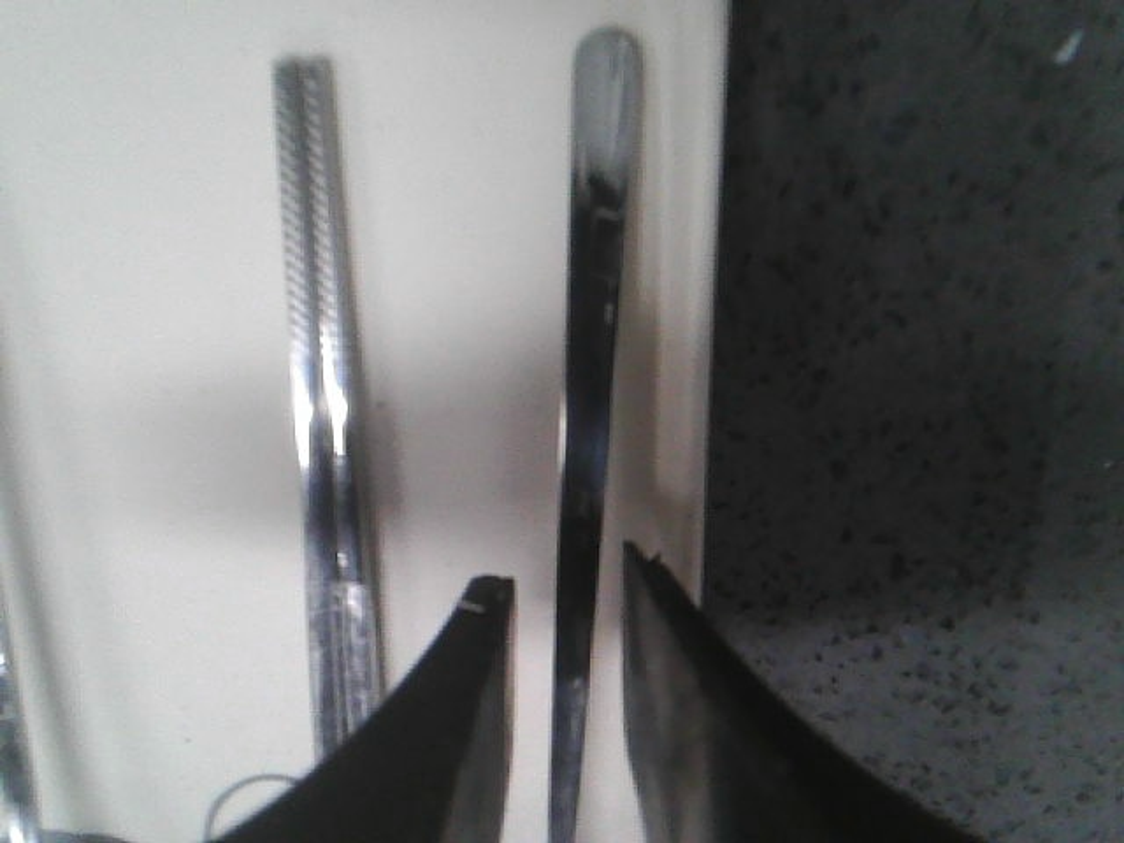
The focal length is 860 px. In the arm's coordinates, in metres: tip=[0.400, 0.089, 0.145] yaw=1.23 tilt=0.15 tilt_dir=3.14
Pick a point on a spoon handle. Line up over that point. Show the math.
Spoon handle: pixel (598, 317)
Going straight down, the gripper lands at: (584, 563)
Gap right in the picture ≈ 0.003 m
Gap up in the picture ≈ 0.041 m
Picture right, in the arm's axes = (cos(yaw), sin(yaw)) = (cos(1.23), sin(1.23)) = (0.334, 0.942)
Picture up, in the arm's axes = (-sin(yaw), cos(yaw)) = (-0.942, 0.334)
Move = gap right × picture right + gap up × picture up = 0.003 × (0.334, 0.942) + 0.041 × (-0.942, 0.334) = (-0.038, 0.017) m
New position = tip + move = (0.400, 0.089) + (-0.038, 0.017) = (0.362, 0.106) m
Distance to move = √((-0.038)² + 0.017²) = 0.042 m
Lined up before the move (within 0.02 m)? 0.042 ≥ 0.02, so no
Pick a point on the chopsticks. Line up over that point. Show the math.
Chopsticks: pixel (325, 352)
Going straight down, the gripper lands at: (584, 563)
Gap right in the picture ≈ -0.038 m
Gap up in the picture ≈ 0.036 m
Picture right, in the arm's axes = (cos(yaw), sin(yaw)) = (cos(1.23), sin(1.23)) = (0.334, 0.942)
Picture up, in the arm's axes = (-sin(yaw), cos(yaw)) = (-0.942, 0.334)
Move = gap right × picture right + gap up × picture up = -0.038 × (0.334, 0.942) + 0.036 × (-0.942, 0.334) = (-0.047, -0.024) m
New position = tip + move = (0.400, 0.089) + (-0.047, -0.024) = (0.353, 0.065) m
Distance to move = √((-0.047)² + (-0.024)²) = 0.053 m
Lined up before the move (within 0.02 m)? 0.053 ≥ 0.02, so no
